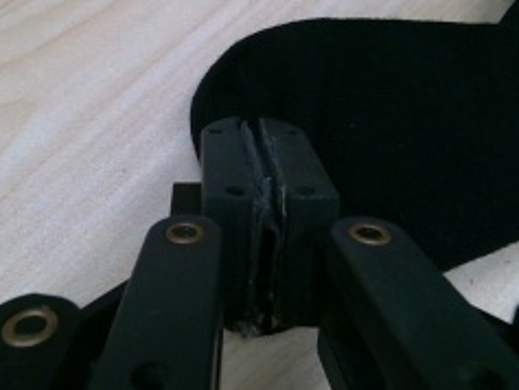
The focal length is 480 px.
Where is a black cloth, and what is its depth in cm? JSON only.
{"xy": [487, 128], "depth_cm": 9.9}
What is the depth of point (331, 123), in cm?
10.5
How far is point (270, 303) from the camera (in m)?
0.083
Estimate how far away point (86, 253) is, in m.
0.113
